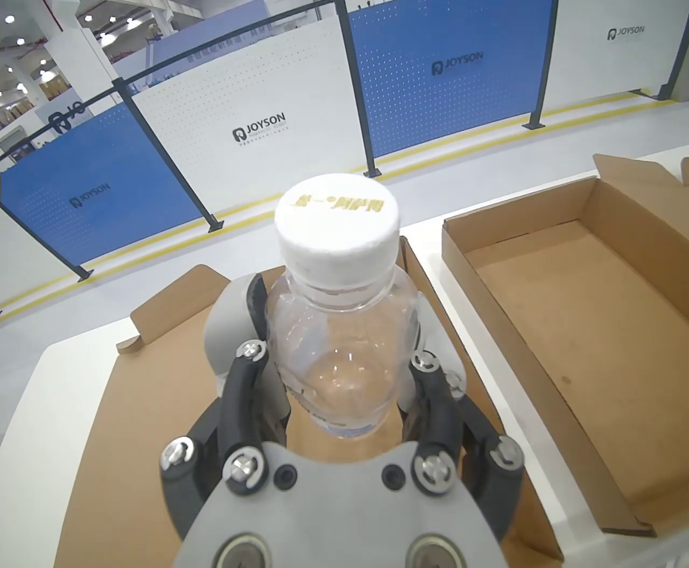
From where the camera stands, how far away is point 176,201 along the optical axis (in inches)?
85.01

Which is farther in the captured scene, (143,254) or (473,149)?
(143,254)

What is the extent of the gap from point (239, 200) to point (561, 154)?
100.94 inches

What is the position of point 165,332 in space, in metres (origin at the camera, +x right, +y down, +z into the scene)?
(-0.261, 0.056, 0.378)

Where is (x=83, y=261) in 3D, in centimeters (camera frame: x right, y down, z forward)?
(-252.1, -33.4, 239.4)

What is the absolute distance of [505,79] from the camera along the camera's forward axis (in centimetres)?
184.3

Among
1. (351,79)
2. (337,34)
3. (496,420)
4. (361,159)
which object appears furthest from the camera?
(361,159)

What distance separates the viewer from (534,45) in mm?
1684

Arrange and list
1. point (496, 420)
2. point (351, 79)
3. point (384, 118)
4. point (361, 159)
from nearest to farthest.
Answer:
point (496, 420) → point (351, 79) → point (384, 118) → point (361, 159)

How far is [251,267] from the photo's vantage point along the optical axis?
1.803 m

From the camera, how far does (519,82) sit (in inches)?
73.30

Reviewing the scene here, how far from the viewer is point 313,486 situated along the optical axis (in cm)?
5.8

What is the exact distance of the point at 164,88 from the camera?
5.227ft

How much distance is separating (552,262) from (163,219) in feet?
9.042

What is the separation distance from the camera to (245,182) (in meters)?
2.160

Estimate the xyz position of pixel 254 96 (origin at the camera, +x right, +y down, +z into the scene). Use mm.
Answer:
(-592, -1381, 1724)

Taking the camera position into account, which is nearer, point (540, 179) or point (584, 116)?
point (540, 179)

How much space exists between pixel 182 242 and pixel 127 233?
1.870 feet

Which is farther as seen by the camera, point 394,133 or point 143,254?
point 143,254

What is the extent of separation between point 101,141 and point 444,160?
259.7cm

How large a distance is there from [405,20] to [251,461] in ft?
7.772

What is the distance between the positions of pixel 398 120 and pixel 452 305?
219.4 centimetres

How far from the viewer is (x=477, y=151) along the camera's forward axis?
79.84 inches
